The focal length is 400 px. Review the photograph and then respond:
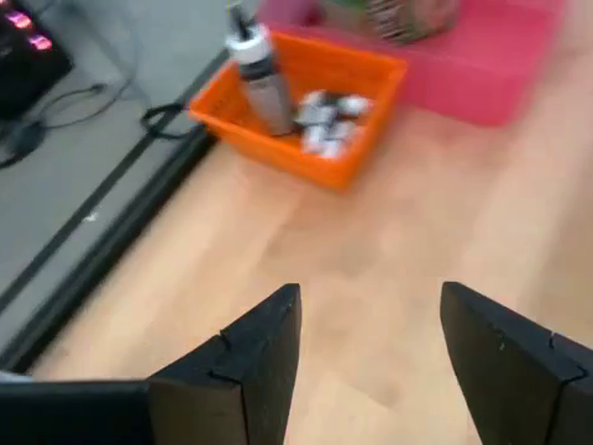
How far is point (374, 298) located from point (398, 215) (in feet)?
0.23

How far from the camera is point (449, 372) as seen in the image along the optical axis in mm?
244

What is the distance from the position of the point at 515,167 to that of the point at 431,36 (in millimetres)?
177

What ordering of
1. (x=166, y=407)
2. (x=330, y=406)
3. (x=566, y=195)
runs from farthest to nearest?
(x=566, y=195), (x=330, y=406), (x=166, y=407)

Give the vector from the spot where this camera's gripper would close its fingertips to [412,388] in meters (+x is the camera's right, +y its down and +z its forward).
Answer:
(0.053, 0.085, 0.137)

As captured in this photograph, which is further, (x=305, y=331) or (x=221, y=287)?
(x=221, y=287)

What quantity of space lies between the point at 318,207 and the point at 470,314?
0.822ft

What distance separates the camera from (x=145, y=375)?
300 mm

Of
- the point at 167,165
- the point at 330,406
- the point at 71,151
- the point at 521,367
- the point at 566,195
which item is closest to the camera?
the point at 521,367

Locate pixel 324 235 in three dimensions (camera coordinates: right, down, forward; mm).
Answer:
(23, 10, 317)

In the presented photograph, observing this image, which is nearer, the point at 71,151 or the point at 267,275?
the point at 267,275

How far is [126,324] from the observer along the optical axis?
1.068 ft

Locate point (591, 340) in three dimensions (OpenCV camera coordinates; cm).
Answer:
(18.2, 7.3, 22.9)

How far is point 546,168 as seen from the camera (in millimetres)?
292

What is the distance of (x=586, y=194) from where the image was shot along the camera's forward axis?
27.4 centimetres

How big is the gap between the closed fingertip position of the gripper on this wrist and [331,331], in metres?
0.18

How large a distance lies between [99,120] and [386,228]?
189.8 centimetres

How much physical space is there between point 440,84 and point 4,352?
0.40 metres

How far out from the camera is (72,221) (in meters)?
1.62

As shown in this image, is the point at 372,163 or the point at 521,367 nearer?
the point at 521,367

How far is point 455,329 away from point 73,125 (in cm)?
215.5

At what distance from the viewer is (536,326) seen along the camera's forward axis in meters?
0.07

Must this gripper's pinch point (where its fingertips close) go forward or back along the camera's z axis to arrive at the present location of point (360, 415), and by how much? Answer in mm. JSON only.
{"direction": "forward", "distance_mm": 138}

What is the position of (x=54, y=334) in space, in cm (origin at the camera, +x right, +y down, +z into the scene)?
(-19.2, 8.9, 33.4)

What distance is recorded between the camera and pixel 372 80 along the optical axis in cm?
33.7

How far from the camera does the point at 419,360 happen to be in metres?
0.25

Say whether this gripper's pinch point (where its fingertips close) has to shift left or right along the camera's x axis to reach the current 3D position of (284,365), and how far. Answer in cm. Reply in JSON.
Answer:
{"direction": "left", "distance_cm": 2.2}
